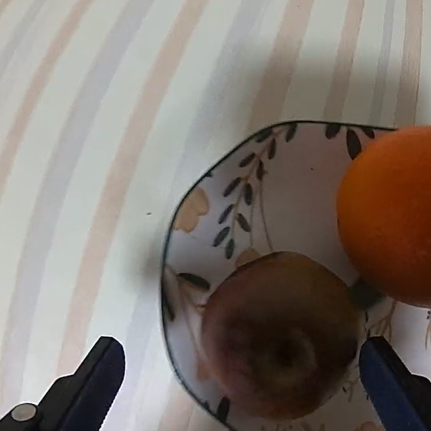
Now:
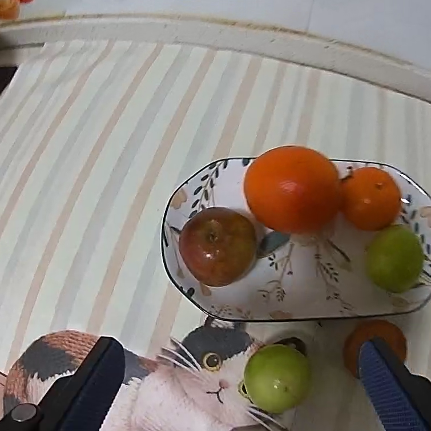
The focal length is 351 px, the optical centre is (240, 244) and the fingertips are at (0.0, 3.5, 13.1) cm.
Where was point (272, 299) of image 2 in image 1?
[356, 396]
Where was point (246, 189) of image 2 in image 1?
[343, 209]
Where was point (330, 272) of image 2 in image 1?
out of view
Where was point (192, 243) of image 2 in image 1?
[249, 364]
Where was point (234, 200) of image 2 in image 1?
[301, 205]
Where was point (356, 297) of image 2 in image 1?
out of view
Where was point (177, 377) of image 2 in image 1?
out of view
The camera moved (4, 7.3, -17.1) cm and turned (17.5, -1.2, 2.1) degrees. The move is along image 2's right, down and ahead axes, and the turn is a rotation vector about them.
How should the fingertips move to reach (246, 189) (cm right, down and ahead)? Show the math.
Same point in image 1: (343, 209)
Lens distortion: small
With the camera's turn undone = (343, 209) rotated by (-17.5, 1.2, -2.1) degrees = (353, 313)
Parallax in y = 313 - 189 = 124 px
Pixels from centre = 313 - 244 = 69 px
Depth = (focal length * move down - pixels from centre * move ahead) / parallax = (351 * 7.3 - 69 * (-17.1)) / 124 = (2562.3 - (-1179.9)) / 124 = 3742.2 / 124 = 30.2 cm
Right of the camera = (x - centre x) * depth / focal length = (246 - 240) * 30.2 / 351 = 0.5 cm
Down from the camera = (y - centre y) * depth / focal length = (189 - 244) * 30.2 / 351 = -4.7 cm
From the fingertips = (right, down, depth) - fingertips = (0.5, -4.7, 30.2) - (0.0, 3.5, 13.1) = (0.5, -8.2, 17.1) cm
Between the fingers? no
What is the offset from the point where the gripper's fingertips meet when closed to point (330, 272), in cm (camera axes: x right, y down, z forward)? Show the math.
Same point in image 1: out of view, so can't triangulate
Estimated depth: about 31.7 cm
Right of the camera: about 8.4 cm
Down from the camera: about 2.6 cm
From the fingertips = (right, down, depth) - fingertips = (8.4, 2.6, 31.7) - (0.0, 3.5, 13.1) = (8.4, -0.9, 18.6) cm
Between the fingers? no
